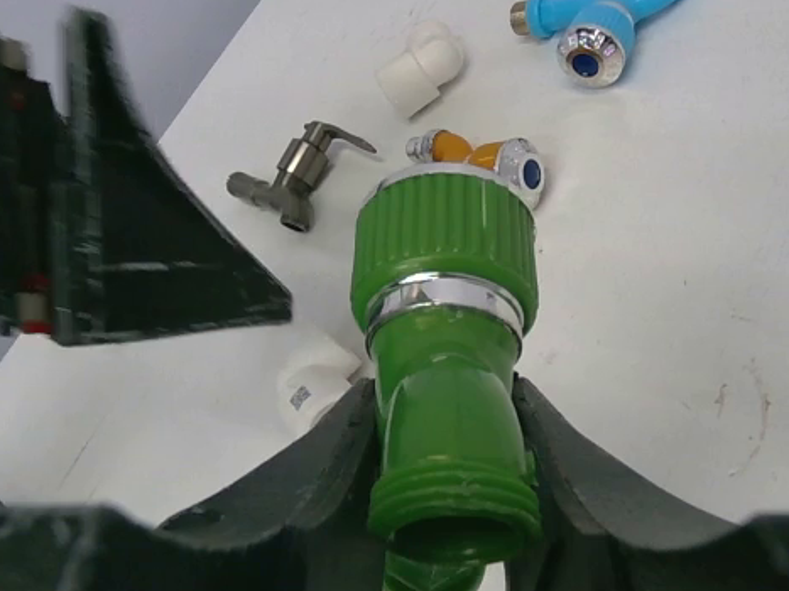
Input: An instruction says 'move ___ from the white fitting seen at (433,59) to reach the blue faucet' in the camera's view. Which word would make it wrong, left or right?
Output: left
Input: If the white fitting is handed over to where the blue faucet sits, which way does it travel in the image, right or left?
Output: right
